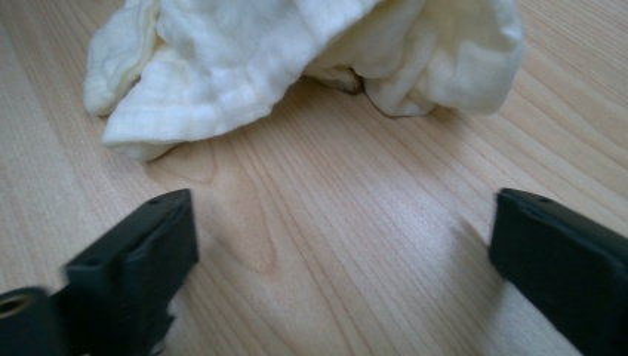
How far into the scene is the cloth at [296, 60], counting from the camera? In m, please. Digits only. 0.086
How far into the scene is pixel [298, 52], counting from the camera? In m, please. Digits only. 0.084
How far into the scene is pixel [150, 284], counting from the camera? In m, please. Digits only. 0.064
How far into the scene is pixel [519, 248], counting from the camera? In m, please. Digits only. 0.071
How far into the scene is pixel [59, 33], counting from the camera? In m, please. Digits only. 0.139
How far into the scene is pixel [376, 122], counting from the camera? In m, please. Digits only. 0.119
